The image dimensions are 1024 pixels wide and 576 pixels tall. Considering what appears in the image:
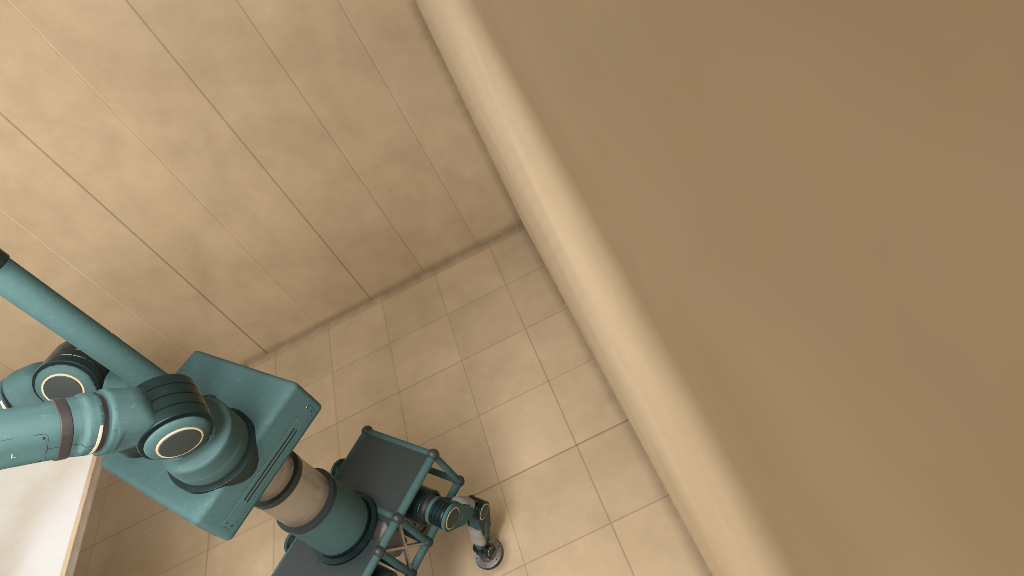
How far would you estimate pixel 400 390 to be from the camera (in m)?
2.566

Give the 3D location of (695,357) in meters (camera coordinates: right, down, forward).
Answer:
(0.110, 0.042, 0.362)

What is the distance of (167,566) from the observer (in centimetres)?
240.3

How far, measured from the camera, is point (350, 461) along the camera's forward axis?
1.772m

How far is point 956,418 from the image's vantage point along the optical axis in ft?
0.405

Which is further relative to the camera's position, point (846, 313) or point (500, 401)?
point (500, 401)

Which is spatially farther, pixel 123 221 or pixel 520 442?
pixel 123 221

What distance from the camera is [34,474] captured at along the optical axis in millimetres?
1852

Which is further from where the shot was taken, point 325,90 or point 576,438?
point 325,90

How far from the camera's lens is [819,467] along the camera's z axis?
23.0 centimetres

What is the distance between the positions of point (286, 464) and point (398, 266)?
5.437 ft

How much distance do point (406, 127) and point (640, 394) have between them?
189.3 cm

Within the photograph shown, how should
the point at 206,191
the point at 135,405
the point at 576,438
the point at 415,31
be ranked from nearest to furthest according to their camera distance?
the point at 135,405 → the point at 576,438 → the point at 415,31 → the point at 206,191

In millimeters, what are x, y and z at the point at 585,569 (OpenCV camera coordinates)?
(220, 844, 1814)

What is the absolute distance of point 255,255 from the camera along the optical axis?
270.0 cm

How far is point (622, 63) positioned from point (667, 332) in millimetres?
234

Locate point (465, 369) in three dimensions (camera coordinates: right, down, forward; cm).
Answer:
(-19.3, 33.8, 250.9)

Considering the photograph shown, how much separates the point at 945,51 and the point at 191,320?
3.151 m

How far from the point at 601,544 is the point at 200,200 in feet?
6.623

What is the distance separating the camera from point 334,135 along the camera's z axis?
245.9cm

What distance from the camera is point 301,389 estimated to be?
121.9 centimetres

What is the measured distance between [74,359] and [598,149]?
48.36 inches

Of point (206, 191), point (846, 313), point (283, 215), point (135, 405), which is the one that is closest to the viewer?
point (846, 313)
